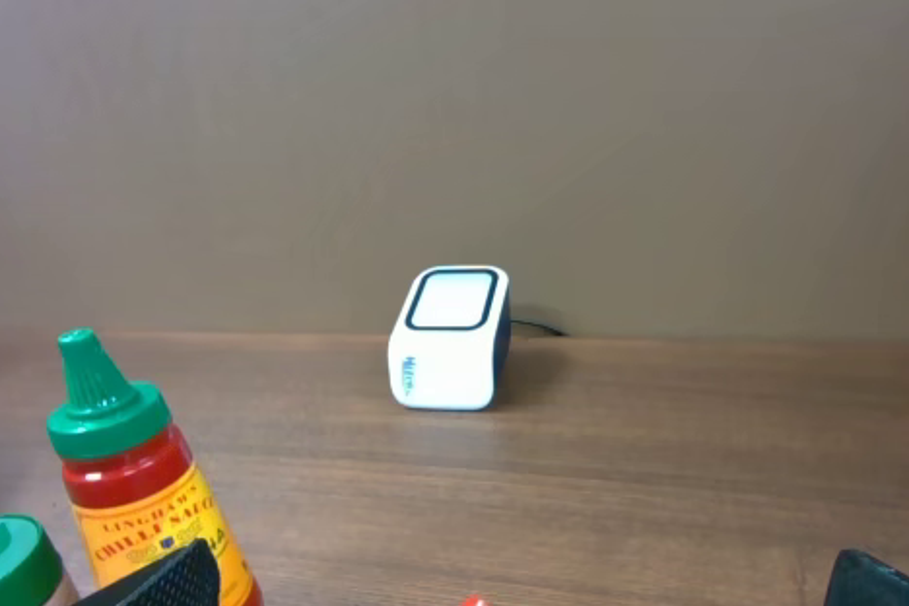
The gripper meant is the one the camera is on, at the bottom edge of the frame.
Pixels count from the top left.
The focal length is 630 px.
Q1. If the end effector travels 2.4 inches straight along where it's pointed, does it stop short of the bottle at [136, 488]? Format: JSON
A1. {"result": true}

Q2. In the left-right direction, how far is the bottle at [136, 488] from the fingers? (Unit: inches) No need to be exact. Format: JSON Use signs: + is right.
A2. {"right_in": -6}

